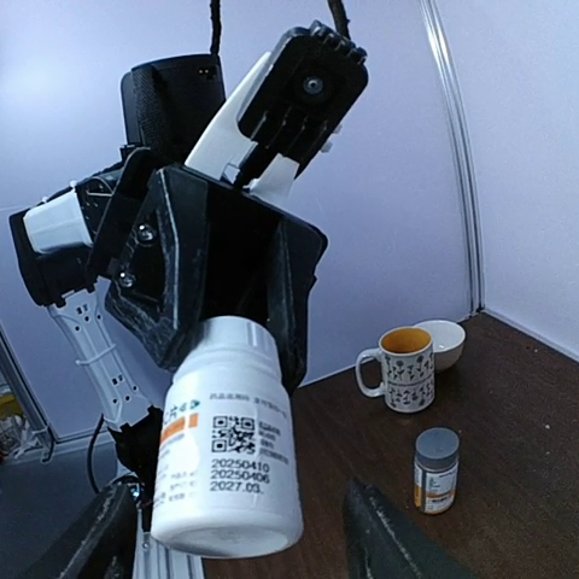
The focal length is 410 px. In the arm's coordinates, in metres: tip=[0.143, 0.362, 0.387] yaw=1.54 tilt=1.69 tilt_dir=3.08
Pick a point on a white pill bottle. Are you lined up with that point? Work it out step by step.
White pill bottle: at (224, 487)
Where the gripper would land if lowered straight down: (239, 505)
Gap right in the image: about 0.002 m
Gap up in the image: about -0.015 m, after correcting for the viewing angle (in raw pixels, the point is above the landing spot)
Image right, in the arm's axes = (cos(yaw), sin(yaw)) = (cos(1.54), sin(1.54)) = (0.031, 1.000)
Image up, in the arm's axes = (-sin(yaw), cos(yaw)) = (-1.000, 0.031)
Move = gap right * image right + gap up * image up = 0.002 * (0.031, 1.000) + (-0.015) * (-1.000, 0.031) = (0.015, 0.002) m
New position = tip + move = (0.143, 0.362) + (0.015, 0.002) = (0.158, 0.364) m
Length of the move = sqrt(0.015^2 + 0.002^2) = 0.015 m
Lined up (within 0.02 m)? 0.015 < 0.02, so yes
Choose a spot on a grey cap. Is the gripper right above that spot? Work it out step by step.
Grey cap: at (437, 446)
Where the gripper would land if lowered straight down: (239, 505)
Gap right in the image: about 0.166 m
Gap up in the image: about 0.255 m
Image right, in the arm's axes = (cos(yaw), sin(yaw)) = (cos(1.54), sin(1.54)) = (0.031, 1.000)
Image up, in the arm's axes = (-sin(yaw), cos(yaw)) = (-1.000, 0.031)
Move = gap right * image right + gap up * image up = 0.166 * (0.031, 1.000) + 0.255 * (-1.000, 0.031) = (-0.250, 0.174) m
New position = tip + move = (0.143, 0.362) + (-0.250, 0.174) = (-0.107, 0.536) m
Length of the move = sqrt((-0.250)^2 + 0.174^2) = 0.305 m
Lined up (within 0.02 m)? 0.305 >= 0.02, so no
